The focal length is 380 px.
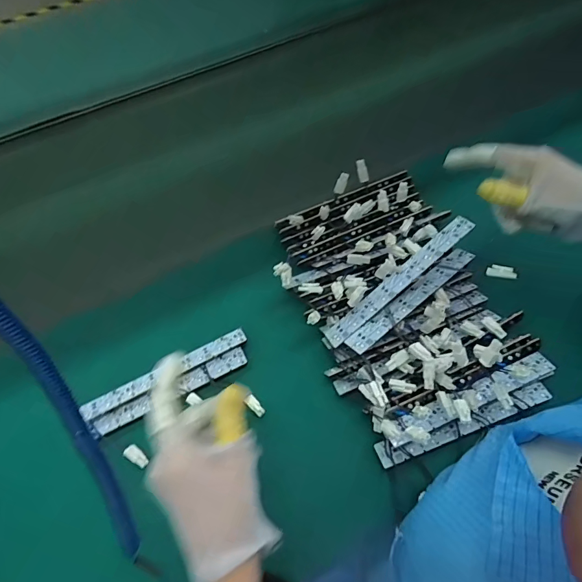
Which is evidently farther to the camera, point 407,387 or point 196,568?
point 407,387

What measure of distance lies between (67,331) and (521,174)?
54.7 cm

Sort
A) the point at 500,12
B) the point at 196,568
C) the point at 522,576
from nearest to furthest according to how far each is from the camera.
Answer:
the point at 522,576 → the point at 196,568 → the point at 500,12

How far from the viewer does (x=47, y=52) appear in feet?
2.236

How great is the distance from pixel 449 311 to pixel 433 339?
0.062m

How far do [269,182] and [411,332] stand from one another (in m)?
0.496

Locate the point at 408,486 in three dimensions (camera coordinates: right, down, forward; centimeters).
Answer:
(11.4, 18.9, 36.9)

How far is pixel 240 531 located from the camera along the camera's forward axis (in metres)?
0.263

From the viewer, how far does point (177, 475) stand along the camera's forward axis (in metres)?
0.264

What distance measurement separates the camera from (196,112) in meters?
0.729

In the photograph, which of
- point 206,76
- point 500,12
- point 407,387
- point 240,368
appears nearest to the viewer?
point 407,387

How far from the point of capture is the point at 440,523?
0.254 meters

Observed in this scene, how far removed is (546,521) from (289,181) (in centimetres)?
69.2

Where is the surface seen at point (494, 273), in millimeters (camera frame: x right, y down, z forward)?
(192, -16, 358)

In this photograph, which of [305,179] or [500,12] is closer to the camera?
[305,179]

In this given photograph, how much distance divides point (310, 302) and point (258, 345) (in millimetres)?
79

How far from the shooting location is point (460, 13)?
0.878 m

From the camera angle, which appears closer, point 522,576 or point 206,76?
point 522,576

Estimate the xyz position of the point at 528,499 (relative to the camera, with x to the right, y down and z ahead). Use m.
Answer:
(0.125, 0.110, 0.200)

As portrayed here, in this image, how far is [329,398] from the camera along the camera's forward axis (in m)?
0.430

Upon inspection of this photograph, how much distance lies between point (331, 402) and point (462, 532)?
202 mm

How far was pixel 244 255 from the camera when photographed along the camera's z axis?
0.491m

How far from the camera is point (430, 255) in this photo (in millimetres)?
403
